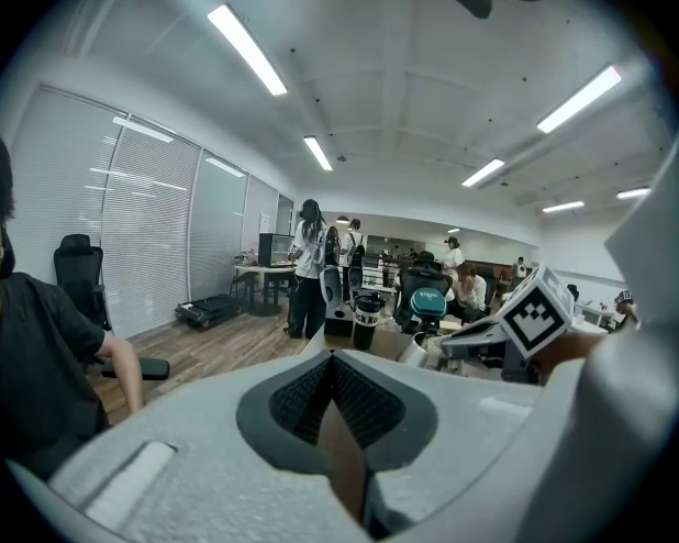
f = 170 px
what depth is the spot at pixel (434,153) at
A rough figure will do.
3.2 m
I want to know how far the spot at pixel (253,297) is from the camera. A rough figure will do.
2.5 m
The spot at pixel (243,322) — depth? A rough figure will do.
2.0 m
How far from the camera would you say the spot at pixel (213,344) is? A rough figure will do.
1.4 m
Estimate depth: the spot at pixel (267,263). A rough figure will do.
2.2 m
